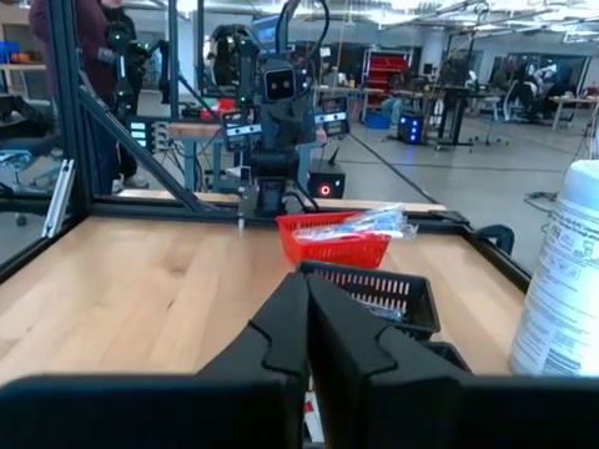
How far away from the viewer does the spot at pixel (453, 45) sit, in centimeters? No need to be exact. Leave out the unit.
494

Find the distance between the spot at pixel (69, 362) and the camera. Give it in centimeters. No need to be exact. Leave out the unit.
38

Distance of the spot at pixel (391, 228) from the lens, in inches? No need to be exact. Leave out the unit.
23

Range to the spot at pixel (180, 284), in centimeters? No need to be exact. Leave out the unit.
53

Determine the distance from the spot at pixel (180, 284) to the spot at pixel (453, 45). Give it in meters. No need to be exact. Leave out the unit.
5.32

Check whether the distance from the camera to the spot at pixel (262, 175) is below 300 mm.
No

